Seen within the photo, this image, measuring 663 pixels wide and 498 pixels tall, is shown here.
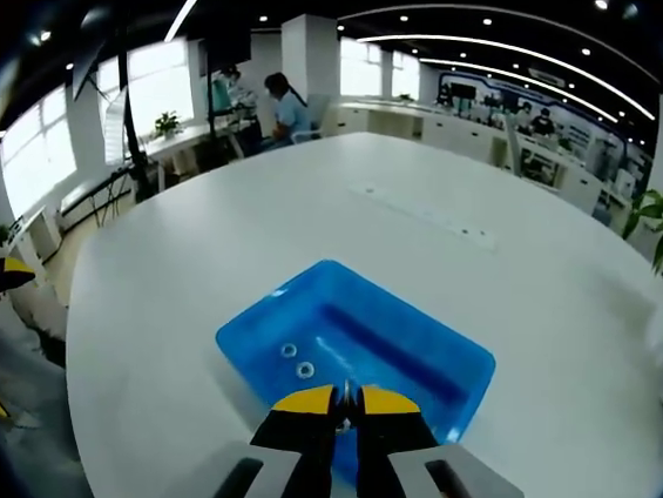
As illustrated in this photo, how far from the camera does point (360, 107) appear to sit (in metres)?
2.712

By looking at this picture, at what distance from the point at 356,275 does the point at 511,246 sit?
0.302 m

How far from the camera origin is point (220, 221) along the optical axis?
0.407 metres

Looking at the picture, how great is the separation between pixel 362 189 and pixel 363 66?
551.9 cm

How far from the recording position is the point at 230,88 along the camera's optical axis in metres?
1.296

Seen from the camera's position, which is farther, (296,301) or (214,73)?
(214,73)

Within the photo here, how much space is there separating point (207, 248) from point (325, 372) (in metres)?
0.261

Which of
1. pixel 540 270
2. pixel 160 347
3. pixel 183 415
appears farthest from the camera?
pixel 540 270

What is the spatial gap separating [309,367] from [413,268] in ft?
0.580

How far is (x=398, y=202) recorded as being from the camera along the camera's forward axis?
44.3 cm

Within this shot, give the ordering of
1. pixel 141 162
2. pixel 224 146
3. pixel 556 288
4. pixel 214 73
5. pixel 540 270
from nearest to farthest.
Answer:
pixel 556 288 → pixel 540 270 → pixel 141 162 → pixel 214 73 → pixel 224 146

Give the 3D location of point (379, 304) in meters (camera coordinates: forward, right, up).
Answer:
(0.197, 0.039, -0.046)

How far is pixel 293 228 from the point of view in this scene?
37.6 centimetres

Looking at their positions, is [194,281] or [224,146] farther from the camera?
[224,146]

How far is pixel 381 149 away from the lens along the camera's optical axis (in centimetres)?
77.3

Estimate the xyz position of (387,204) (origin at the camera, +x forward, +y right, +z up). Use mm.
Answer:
(434, 100, 80)

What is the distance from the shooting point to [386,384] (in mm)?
176

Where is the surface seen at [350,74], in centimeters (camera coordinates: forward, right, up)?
(428.2, 33.7, 368.0)

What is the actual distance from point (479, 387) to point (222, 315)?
0.802 feet

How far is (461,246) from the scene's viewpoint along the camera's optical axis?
1.086 feet

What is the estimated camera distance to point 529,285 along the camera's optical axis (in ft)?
0.846

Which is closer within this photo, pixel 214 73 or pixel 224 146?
pixel 214 73

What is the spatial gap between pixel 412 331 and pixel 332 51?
450.9 cm
